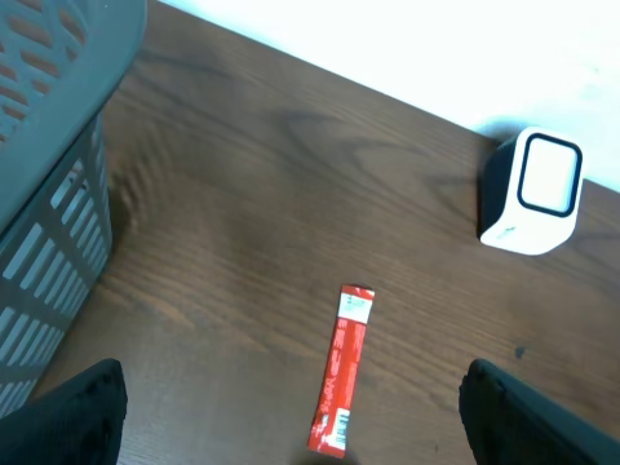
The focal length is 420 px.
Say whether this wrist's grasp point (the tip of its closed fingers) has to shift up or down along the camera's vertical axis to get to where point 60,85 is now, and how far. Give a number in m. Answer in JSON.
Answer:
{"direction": "up", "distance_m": 0.083}

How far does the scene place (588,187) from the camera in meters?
0.585

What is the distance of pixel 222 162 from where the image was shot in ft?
1.479

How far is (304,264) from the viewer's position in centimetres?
43.5

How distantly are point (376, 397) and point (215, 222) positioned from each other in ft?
0.768

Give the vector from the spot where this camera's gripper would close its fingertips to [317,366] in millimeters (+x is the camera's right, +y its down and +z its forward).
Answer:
(11, 94, 307)

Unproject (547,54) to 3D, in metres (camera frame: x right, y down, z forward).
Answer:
(0.250, -0.188, 0.451)

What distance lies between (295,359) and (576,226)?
0.412m

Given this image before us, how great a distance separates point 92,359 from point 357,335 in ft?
0.801

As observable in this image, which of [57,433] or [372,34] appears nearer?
[57,433]

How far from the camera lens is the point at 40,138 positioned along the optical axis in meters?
0.128

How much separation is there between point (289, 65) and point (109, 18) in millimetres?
397

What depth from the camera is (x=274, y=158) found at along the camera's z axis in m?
0.470

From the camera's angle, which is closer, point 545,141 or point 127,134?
point 127,134

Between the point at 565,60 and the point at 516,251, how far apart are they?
0.214 m

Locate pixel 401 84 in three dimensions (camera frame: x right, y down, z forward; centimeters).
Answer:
(11.4, -18.6, 53.2)

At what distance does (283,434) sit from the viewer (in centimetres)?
37.4

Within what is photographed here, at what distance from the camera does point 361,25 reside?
1.552 ft

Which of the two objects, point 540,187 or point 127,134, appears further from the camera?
point 540,187

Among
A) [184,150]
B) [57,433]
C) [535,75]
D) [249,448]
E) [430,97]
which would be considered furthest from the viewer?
[430,97]

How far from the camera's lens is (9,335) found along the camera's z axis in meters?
0.220

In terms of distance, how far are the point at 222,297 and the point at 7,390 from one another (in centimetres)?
18.4

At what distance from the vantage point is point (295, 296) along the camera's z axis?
0.420 meters

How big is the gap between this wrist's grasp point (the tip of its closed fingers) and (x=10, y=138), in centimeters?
11.2

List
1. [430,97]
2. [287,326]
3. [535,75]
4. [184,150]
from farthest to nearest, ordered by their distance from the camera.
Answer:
[430,97]
[535,75]
[184,150]
[287,326]

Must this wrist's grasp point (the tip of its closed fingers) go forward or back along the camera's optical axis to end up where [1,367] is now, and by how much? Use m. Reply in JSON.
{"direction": "forward", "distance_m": 0.132}

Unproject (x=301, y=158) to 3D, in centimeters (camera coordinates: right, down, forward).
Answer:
(-1.0, -8.5, 47.9)
